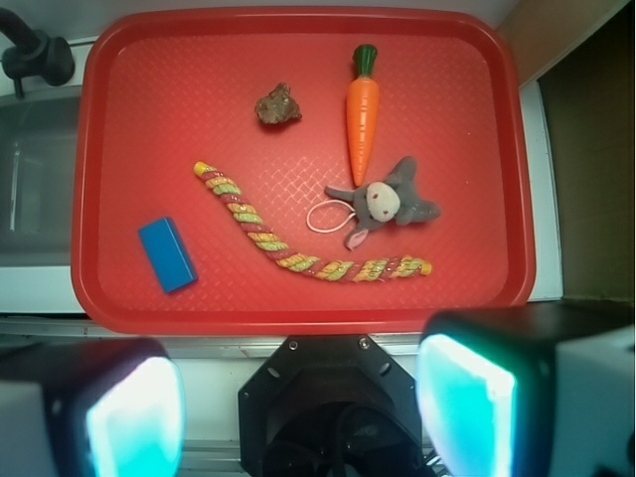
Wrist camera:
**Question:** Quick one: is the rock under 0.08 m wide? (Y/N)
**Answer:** Y

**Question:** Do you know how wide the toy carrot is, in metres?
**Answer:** Looks like 0.03 m.

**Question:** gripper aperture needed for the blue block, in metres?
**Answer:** It measures about 0.03 m.

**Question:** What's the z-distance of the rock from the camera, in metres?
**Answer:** About 0.28 m from the camera.

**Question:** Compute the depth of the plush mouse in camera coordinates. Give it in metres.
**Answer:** Its depth is about 0.26 m.

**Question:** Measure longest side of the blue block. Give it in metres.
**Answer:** It measures roughly 0.06 m.

